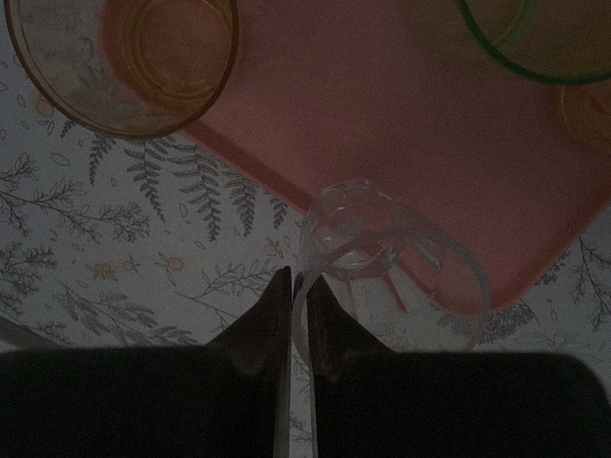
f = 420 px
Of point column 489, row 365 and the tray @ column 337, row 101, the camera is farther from the tray @ column 337, row 101.
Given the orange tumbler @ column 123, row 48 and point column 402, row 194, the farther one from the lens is point column 402, row 194.
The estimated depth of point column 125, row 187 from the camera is 0.231 meters.
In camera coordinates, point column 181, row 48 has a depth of 0.206 meters.
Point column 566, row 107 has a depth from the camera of 0.218 meters.
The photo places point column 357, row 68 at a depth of 0.211 meters.
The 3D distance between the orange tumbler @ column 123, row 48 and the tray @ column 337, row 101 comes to 0.107 meters.
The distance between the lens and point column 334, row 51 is 0.208 meters.
